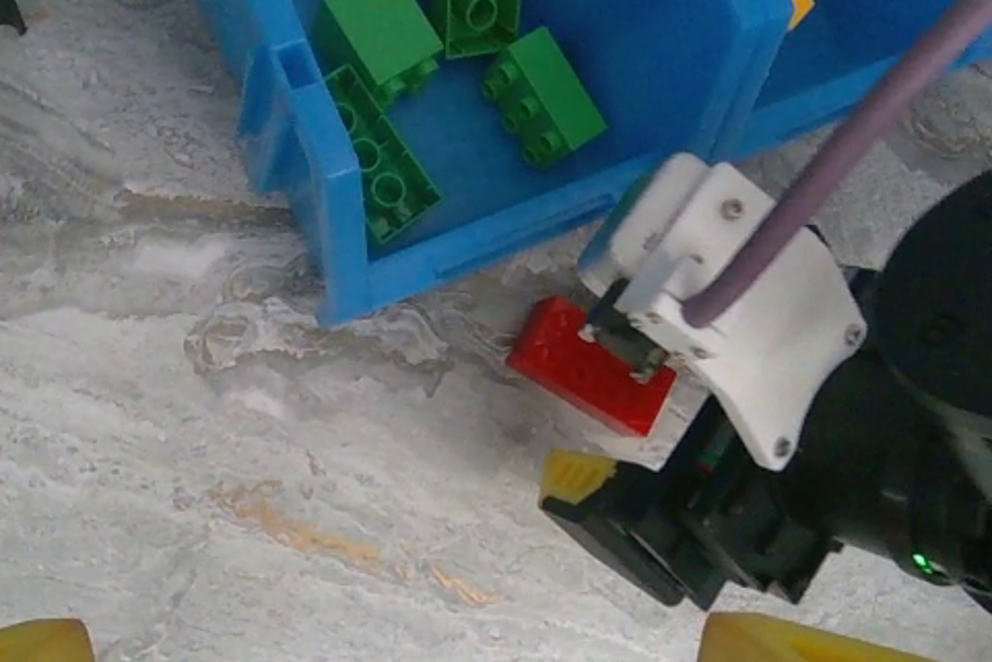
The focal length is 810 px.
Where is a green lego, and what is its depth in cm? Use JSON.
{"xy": [547, 108], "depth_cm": 31.5}
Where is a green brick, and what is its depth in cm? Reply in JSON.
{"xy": [374, 27], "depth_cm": 30.1}
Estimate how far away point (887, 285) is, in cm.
15.1
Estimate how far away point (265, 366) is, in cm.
31.9
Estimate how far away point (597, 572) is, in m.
0.347
